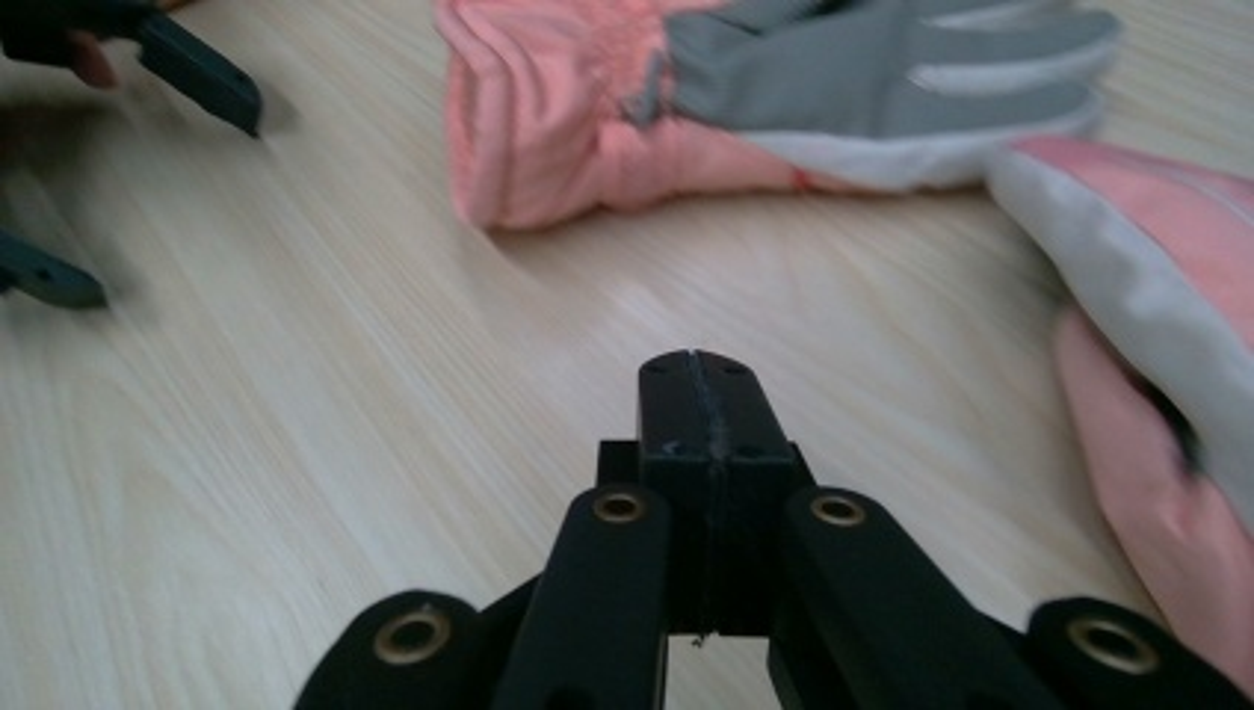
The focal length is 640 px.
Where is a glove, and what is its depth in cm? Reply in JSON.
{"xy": [634, 102], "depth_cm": 17.2}
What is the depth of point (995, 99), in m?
0.18
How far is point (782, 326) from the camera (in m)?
0.18
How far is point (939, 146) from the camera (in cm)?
17.6
